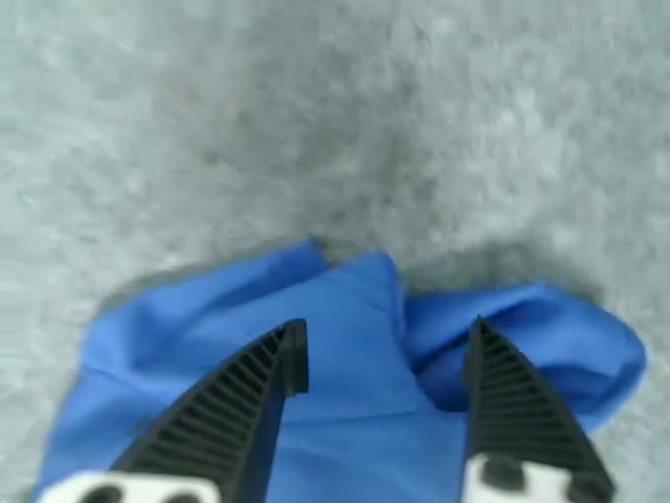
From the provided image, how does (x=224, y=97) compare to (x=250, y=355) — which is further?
(x=224, y=97)

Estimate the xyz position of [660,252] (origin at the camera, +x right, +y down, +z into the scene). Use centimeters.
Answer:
(11.3, 0.0, 16.4)

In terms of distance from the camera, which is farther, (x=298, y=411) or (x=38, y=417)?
(x=38, y=417)

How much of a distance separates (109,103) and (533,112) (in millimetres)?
152

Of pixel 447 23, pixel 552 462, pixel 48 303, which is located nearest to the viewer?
pixel 552 462

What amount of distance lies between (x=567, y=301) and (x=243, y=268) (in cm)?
10.8

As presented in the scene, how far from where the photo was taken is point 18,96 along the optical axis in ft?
0.584

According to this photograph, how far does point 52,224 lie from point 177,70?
7.6 cm

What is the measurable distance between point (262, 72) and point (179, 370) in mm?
112

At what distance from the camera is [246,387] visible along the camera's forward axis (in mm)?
103

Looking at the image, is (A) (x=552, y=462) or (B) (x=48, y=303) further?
(B) (x=48, y=303)

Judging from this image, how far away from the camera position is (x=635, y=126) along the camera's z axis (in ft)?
0.525

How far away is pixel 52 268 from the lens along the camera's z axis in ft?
0.602

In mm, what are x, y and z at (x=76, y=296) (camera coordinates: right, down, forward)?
(-99, 17, 184)

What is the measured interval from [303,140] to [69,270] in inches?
4.06

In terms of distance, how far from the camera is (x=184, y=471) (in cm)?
8.0

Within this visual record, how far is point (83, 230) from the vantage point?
0.593ft

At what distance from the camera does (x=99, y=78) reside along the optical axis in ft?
0.572

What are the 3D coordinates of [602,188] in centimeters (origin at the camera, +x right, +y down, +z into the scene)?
(9.2, -2.2, 16.3)

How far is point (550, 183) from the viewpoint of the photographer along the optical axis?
0.539 ft

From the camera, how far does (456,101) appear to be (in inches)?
6.44

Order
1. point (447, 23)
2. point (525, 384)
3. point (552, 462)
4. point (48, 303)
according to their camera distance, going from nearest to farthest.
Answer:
point (552, 462) < point (525, 384) < point (447, 23) < point (48, 303)

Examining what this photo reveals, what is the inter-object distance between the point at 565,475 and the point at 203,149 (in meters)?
0.149
